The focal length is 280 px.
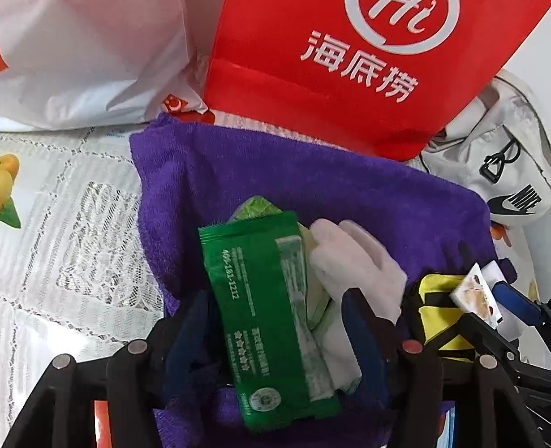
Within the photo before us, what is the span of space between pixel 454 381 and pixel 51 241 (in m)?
0.217

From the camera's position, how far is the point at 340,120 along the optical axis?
22.7cm

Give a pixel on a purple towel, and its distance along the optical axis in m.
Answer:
(279, 189), 0.199 m

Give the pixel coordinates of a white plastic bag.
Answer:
(68,23)

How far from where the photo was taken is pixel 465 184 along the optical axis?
272 millimetres

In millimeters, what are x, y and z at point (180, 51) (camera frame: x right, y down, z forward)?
(-74, -135, 176)

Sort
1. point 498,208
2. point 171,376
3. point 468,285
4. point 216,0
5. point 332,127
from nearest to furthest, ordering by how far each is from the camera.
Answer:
point 171,376 → point 216,0 → point 468,285 → point 332,127 → point 498,208

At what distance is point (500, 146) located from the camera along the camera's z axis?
233 millimetres

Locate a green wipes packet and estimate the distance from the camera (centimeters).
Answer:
(261, 315), 13.7 centimeters

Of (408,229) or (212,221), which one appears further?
(408,229)

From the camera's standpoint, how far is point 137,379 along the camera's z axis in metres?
0.061

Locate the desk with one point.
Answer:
(32, 234)

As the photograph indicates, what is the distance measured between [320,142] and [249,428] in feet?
0.785

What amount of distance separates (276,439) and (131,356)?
110 millimetres

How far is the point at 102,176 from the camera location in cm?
16.6

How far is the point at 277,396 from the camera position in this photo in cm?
13.1

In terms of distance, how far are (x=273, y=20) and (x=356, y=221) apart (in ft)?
0.556

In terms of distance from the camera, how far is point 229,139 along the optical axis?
0.566 feet

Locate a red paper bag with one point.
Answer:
(351, 32)

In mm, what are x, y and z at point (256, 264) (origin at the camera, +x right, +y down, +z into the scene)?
(-10, 21, 143)

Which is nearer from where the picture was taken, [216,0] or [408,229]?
[216,0]

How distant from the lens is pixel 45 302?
0.119 metres
